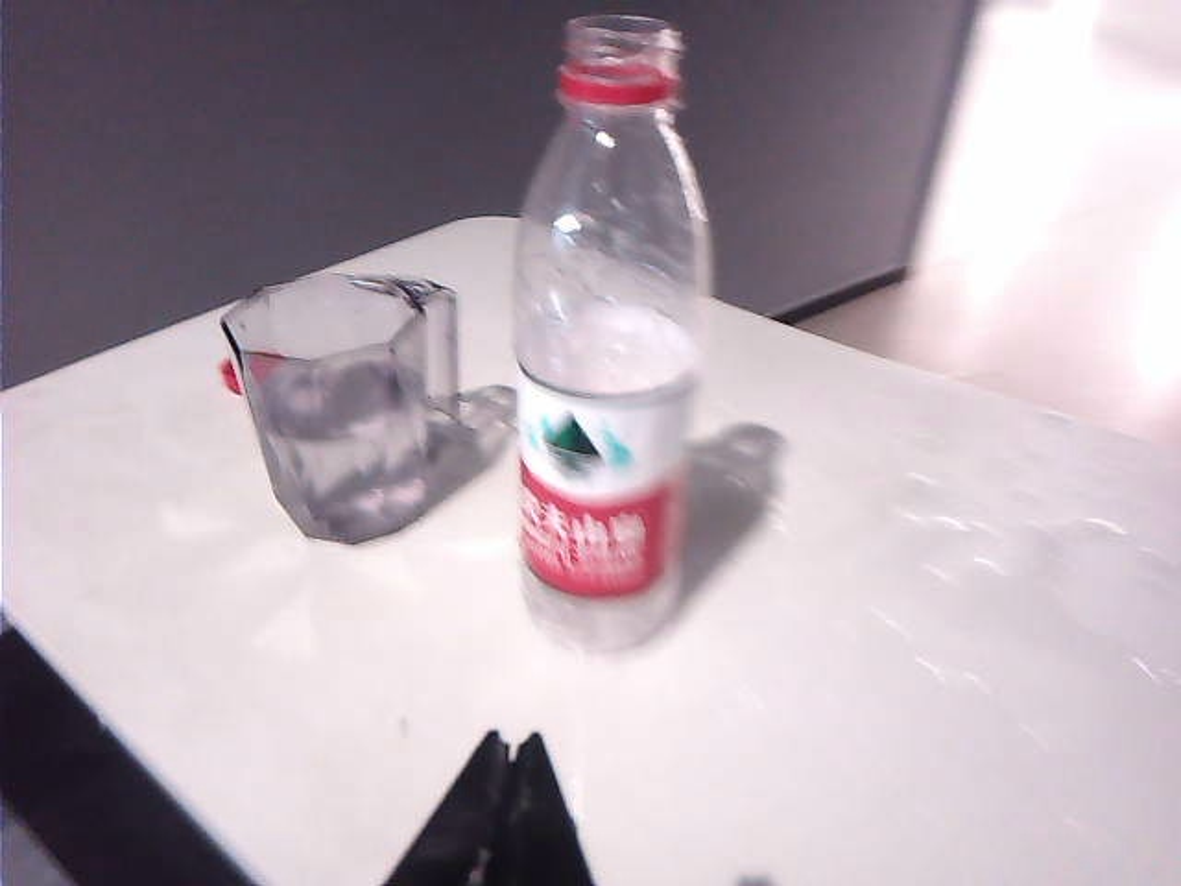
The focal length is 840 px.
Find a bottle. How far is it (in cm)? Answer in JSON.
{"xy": [613, 240], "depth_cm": 24.2}
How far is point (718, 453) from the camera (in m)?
0.460
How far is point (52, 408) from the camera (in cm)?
48.0
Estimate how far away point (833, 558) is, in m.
0.392
